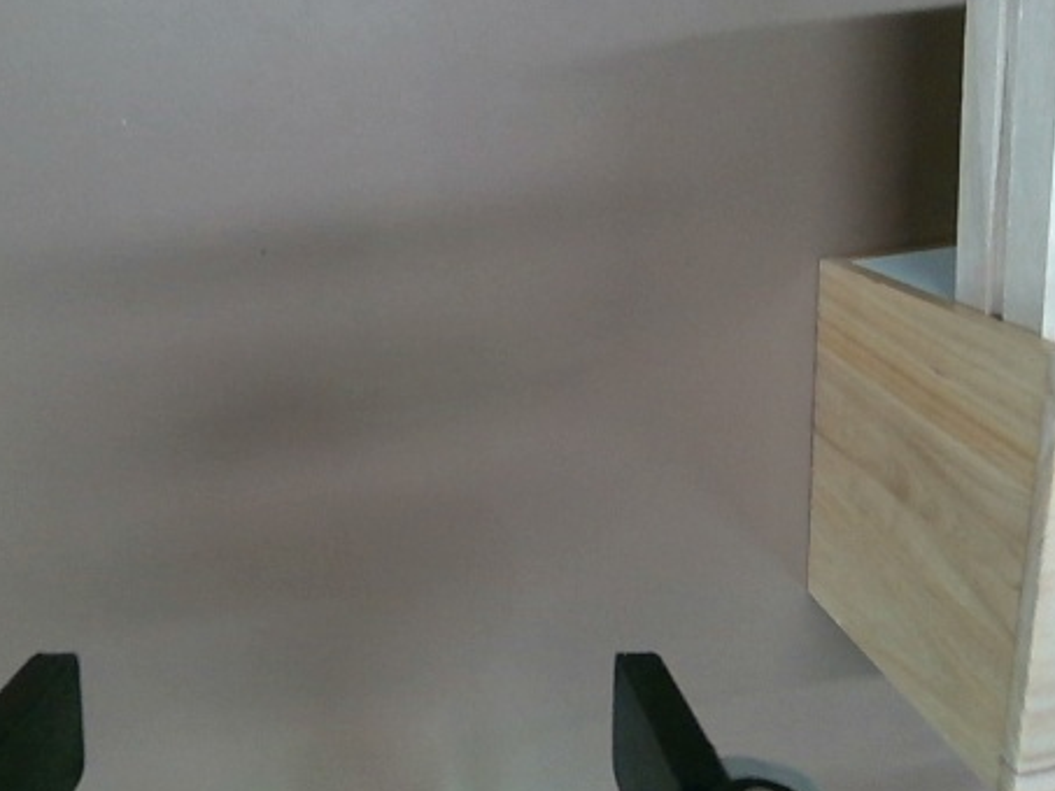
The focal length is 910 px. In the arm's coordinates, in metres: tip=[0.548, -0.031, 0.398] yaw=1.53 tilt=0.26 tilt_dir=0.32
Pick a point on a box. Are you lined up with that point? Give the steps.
Box: pixel (976, 506)
Going straight down, the gripper lands at: (326, 220)
Offset right in the image ≈ 0.334 m
Offset up in the image ≈ -0.133 m
Image right, in the arm's axes = (cos(yaw), sin(yaw)) = (cos(1.53), sin(1.53)) = (0.041, 0.999)
Image up, in the arm's axes = (-sin(yaw), cos(yaw)) = (-0.999, 0.041)
Move = offset right × image right + offset up × image up = 0.334 × (0.041, 0.999) + (-0.133) × (-0.999, 0.041) = (0.147, 0.328) m
Target = tip + move = (0.548, -0.031) + (0.147, 0.328) = (0.695, 0.297) m
Length of the move = √(0.147² + 0.328²) = 0.359 m
Lined up (within 0.02 m)? 0.359 ≥ 0.02, so no
